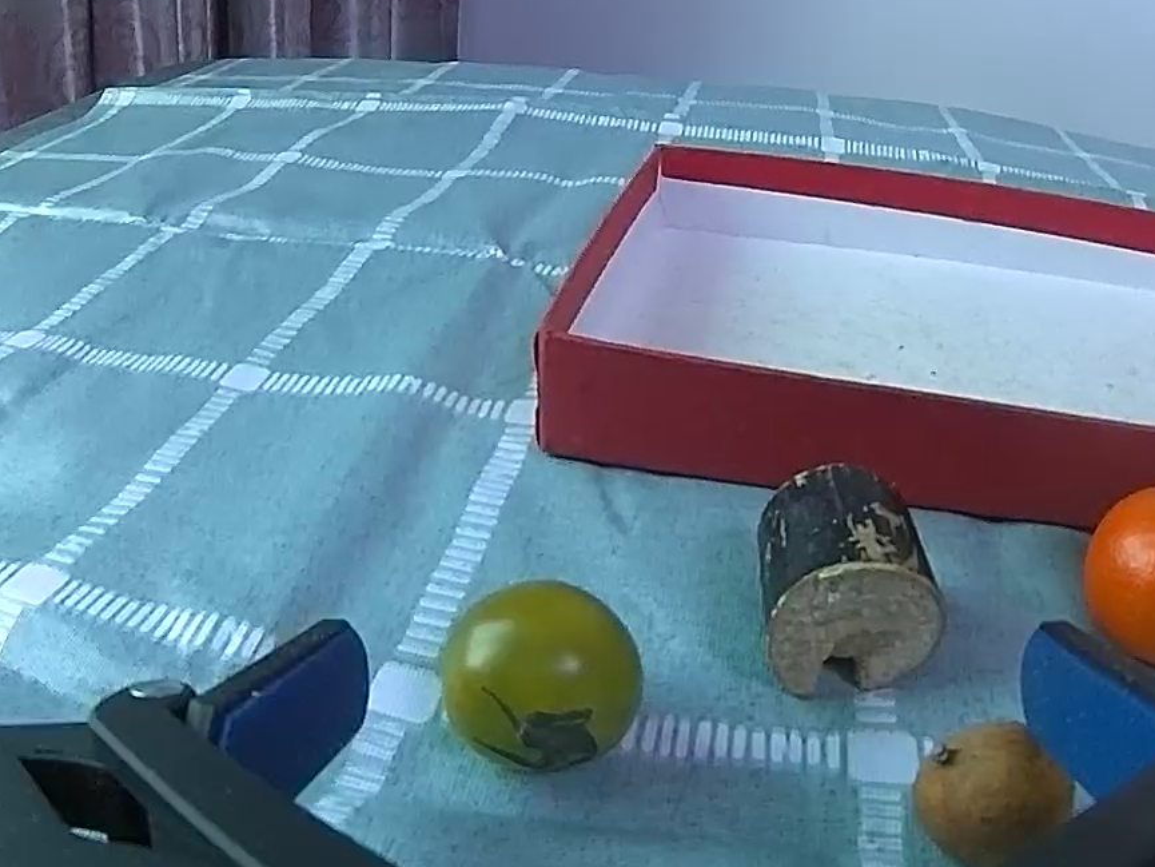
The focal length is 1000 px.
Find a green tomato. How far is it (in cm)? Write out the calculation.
Pixel: (542, 695)
Opposite edges: (438, 675), (642, 675)
Size in the image = 642 − 438 = 204 px
Actual size ≈ 3.3 cm
Distance from the camera = focal length × actual size ÷ size in the image = 1000 × 3.3 ÷ 204 = 16.2 cm
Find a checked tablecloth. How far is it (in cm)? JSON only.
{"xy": [59, 291], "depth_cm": 30.5}
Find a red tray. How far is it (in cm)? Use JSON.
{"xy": [994, 438], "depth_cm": 22.3}
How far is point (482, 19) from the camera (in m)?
1.309
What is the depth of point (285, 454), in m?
0.235
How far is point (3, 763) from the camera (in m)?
0.069
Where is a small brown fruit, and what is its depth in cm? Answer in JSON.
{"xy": [994, 795], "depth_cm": 14.0}
